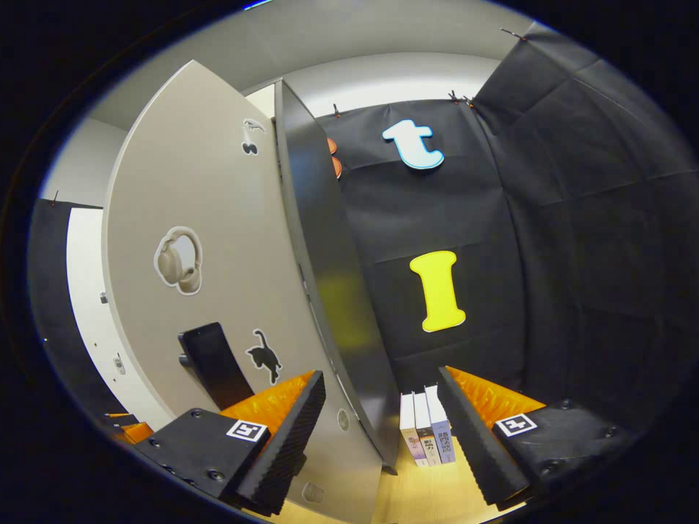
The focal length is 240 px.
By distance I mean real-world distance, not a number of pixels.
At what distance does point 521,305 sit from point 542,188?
484 millimetres

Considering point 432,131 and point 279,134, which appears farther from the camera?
point 432,131

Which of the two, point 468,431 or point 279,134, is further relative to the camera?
point 279,134

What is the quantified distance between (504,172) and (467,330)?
2.213 feet

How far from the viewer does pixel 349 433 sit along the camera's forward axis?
0.843ft

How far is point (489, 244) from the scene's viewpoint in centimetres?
69.1

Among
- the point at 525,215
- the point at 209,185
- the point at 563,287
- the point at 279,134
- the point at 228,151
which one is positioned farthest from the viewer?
the point at 525,215

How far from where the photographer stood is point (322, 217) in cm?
40.4

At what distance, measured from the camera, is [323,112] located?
841 mm

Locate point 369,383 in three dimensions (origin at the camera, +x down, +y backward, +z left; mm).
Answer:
(246, -361, -30)

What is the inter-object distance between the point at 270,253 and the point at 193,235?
0.358 feet

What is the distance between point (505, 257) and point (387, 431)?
716 millimetres

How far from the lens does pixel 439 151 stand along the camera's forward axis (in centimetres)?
74.0

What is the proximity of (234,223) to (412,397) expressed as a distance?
531mm

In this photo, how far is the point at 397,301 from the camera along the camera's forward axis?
706mm

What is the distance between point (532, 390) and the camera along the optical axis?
587 millimetres

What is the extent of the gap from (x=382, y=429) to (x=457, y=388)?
0.363 meters

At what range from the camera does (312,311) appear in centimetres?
30.2

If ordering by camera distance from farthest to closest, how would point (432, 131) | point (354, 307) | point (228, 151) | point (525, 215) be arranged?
point (432, 131), point (525, 215), point (354, 307), point (228, 151)

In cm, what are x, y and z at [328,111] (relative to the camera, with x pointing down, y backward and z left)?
(-76.9, -83.9, 11.7)

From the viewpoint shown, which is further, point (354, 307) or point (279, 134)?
point (354, 307)

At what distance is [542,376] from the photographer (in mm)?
552

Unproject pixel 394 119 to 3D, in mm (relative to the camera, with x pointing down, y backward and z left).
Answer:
(-677, -785, -166)
